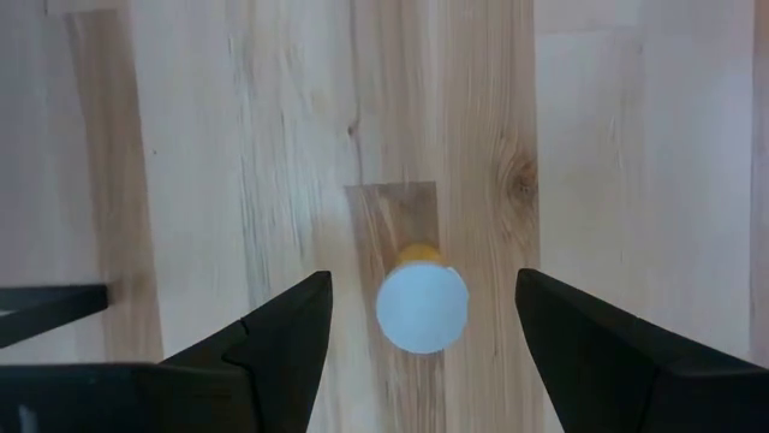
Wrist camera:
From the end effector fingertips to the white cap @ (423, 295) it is 0.1 inches.
